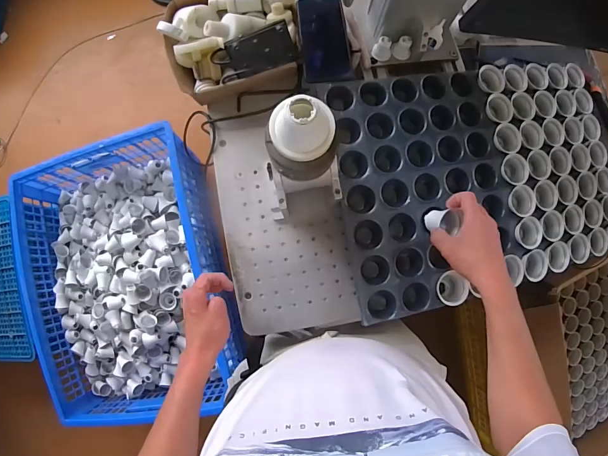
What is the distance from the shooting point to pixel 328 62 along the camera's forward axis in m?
0.811

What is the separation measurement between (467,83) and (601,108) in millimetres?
393

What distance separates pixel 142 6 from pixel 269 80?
142.7 centimetres

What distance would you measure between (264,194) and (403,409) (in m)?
0.416

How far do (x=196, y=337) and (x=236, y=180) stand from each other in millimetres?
276

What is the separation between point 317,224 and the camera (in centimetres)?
62.3

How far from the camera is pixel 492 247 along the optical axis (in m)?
0.449

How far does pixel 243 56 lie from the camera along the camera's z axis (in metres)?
0.539

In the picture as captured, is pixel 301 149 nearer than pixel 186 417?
Yes

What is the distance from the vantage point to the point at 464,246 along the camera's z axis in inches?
18.09

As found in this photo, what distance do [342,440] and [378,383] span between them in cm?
8.1

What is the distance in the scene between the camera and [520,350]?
393 millimetres

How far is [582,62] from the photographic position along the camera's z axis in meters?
0.664

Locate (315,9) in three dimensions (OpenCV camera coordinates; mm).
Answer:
(21, -470, 741)

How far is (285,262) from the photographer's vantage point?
2.041 ft

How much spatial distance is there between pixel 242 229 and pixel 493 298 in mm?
392

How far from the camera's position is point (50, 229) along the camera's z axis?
1.258m

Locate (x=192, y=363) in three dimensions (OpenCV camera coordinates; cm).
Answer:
(-13.5, 16.6, 43.8)

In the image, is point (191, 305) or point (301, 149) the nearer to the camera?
point (301, 149)

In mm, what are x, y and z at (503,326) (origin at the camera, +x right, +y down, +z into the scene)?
(234, 121, 407)
